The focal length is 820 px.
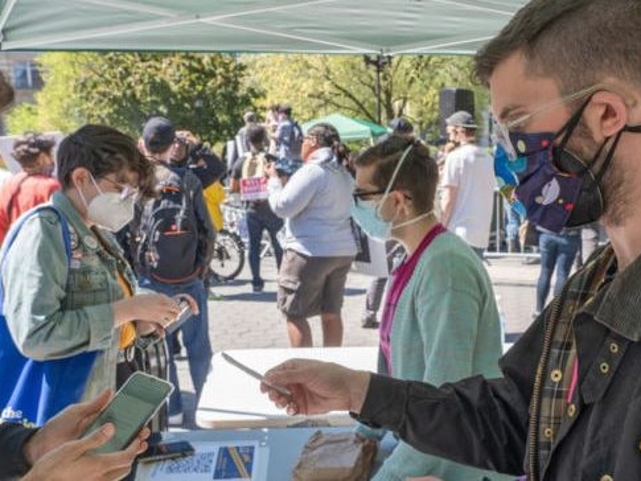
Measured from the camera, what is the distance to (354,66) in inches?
1016

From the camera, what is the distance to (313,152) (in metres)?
5.77

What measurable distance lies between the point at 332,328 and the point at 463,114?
100 inches

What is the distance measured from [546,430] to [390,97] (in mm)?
22708

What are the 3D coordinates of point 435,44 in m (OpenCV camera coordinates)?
(0.72, -1.23, 5.18)

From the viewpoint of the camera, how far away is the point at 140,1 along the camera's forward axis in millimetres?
3885

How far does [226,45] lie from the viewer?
5.07m

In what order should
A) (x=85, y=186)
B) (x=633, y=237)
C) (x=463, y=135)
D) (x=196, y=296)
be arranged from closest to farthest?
1. (x=633, y=237)
2. (x=85, y=186)
3. (x=196, y=296)
4. (x=463, y=135)

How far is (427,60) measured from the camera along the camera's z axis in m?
23.9

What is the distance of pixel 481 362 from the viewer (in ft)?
7.83

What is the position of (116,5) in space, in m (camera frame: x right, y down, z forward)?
(-0.96, -1.11, 3.85)

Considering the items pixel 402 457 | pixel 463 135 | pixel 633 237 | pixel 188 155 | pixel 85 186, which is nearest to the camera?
pixel 633 237

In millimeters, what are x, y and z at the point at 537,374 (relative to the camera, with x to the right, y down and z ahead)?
(402, 249, 1535)

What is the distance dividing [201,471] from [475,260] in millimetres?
982

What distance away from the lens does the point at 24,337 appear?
8.84 feet

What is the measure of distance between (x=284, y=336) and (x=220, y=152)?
46.6 feet

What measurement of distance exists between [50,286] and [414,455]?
1.35 m

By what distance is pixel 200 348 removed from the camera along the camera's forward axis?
5032 mm

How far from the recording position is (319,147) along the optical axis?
5.84 meters

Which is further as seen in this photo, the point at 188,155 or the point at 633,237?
the point at 188,155

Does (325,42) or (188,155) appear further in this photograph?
(188,155)

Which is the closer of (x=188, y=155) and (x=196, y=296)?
(x=196, y=296)

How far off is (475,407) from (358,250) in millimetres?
4330
